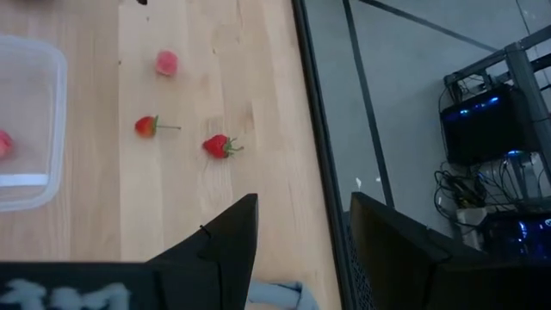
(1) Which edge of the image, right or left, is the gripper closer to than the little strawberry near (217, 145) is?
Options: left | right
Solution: right
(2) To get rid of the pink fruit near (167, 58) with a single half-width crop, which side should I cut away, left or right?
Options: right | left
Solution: left
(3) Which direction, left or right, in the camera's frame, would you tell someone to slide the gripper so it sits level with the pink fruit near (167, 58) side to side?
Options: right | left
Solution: left
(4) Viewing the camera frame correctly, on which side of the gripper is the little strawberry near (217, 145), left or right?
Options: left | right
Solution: left
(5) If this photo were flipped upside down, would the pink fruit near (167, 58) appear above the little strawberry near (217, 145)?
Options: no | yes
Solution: no
